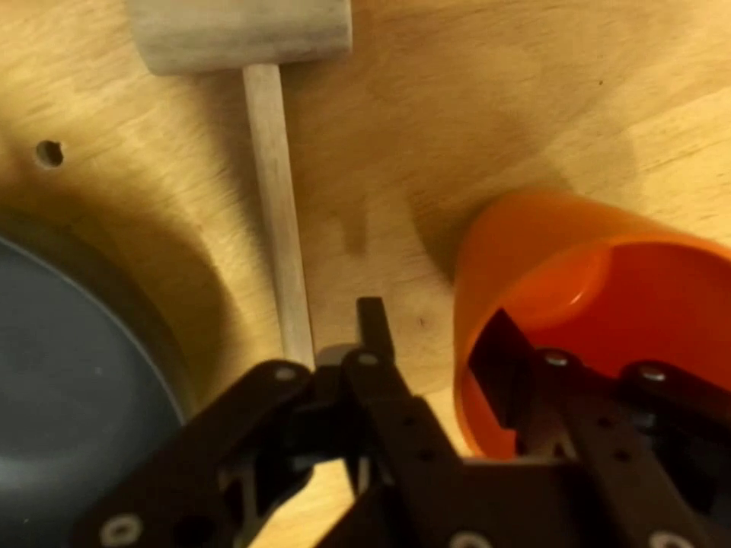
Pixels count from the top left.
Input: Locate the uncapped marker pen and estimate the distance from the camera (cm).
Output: Not in frame
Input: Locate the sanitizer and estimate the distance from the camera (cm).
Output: No sanitizer in view
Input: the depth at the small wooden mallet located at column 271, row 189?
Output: 20.0 cm
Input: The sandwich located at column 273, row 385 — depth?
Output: No sandwich in this image
